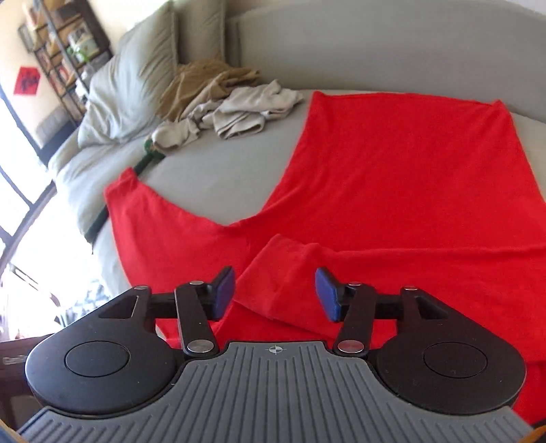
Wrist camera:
**Say whether the spot at pixel column 338, row 240 sits closer to the lens than the spot at pixel column 400, row 77 does. (yes/no)**
yes

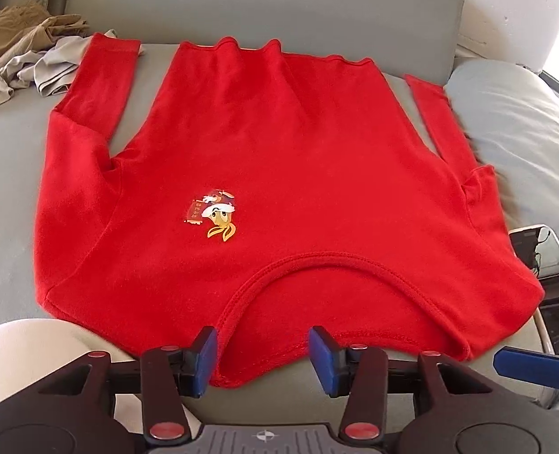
**Say whether the spot at pixel column 321, row 146 sits closer to the lens than the spot at pixel column 302, row 33 does. (yes/no)**
yes

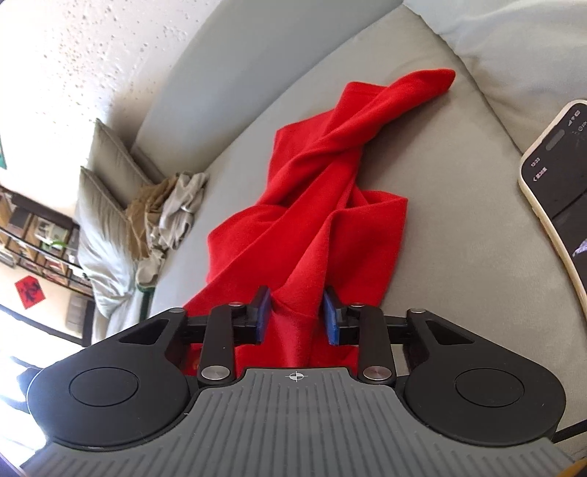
**Say whether the spot at pixel column 498, row 276 sits closer to the lens than the spot at pixel column 174, row 337 does. (yes/no)**
no

